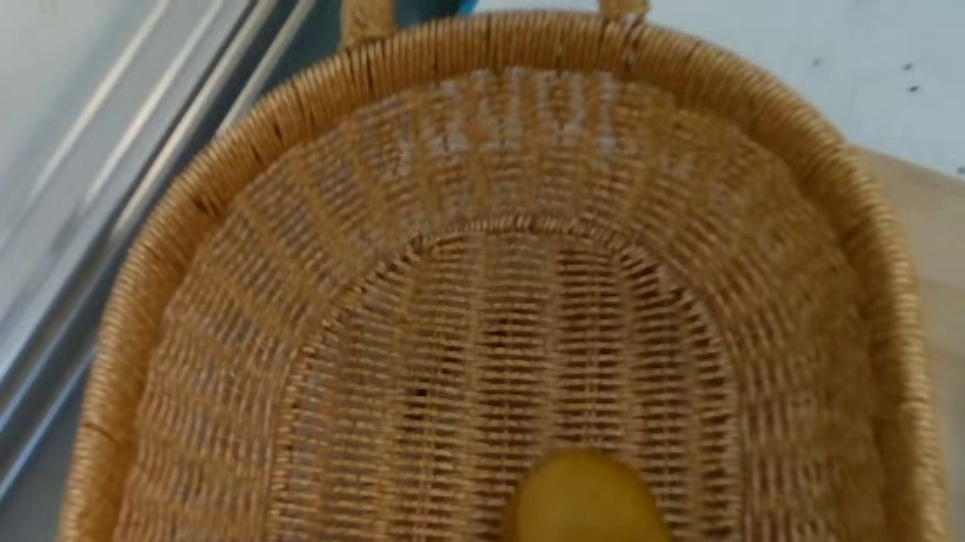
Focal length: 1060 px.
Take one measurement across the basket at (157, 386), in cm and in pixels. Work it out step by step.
Actual span ≈ 26.9 cm
Opposite edges: (77, 442), (924, 384)
Apparent span = √((924 − 77)² + (442 − 384)²) = 849 px
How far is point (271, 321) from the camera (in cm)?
42.7
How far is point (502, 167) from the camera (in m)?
0.42
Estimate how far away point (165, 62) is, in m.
0.53
